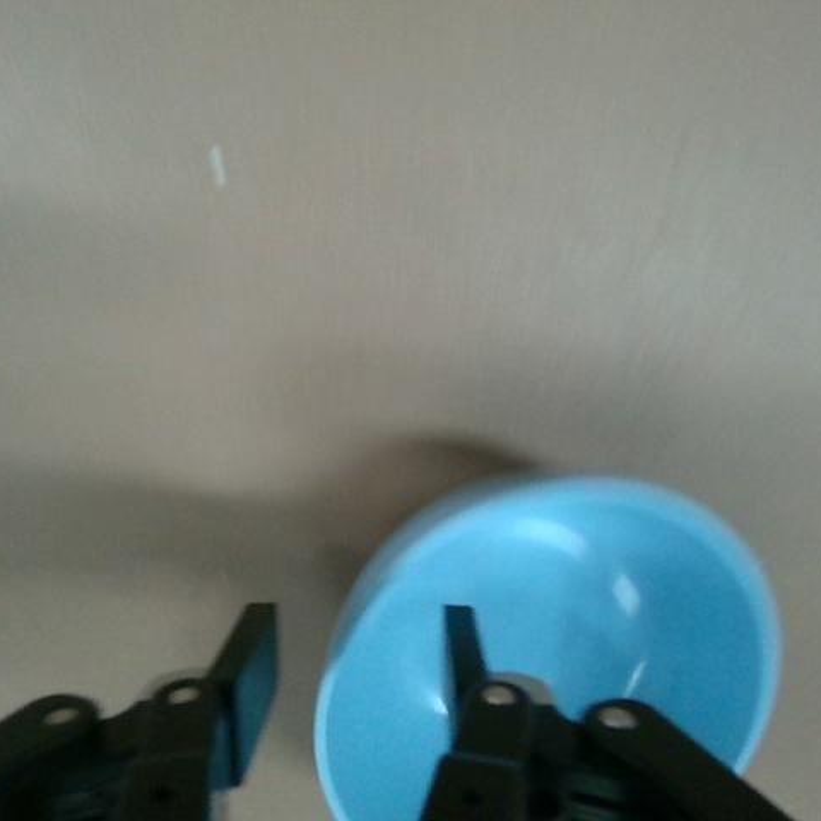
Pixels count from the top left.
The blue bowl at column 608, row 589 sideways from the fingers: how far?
7.6 cm to the right.

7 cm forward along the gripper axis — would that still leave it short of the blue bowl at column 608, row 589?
no

